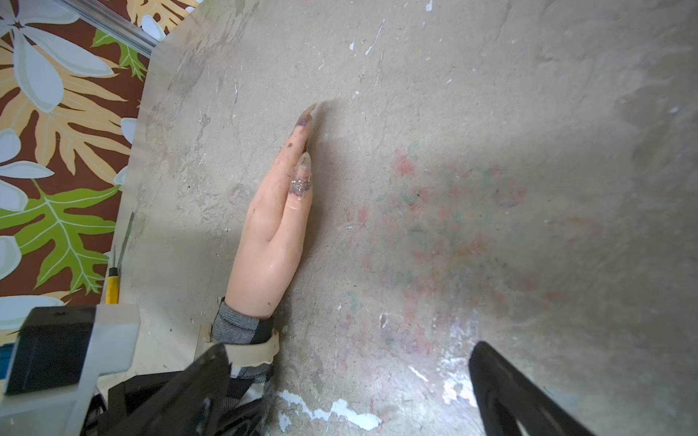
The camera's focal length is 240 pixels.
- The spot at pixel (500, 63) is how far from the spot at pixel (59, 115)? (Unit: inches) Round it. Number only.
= 32
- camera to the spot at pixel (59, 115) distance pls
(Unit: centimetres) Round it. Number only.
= 52
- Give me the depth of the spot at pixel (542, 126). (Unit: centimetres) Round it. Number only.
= 14
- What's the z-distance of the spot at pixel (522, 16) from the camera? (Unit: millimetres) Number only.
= 154
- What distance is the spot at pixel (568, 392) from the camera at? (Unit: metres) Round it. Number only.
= 0.12
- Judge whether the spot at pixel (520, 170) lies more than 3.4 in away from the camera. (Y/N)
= Y
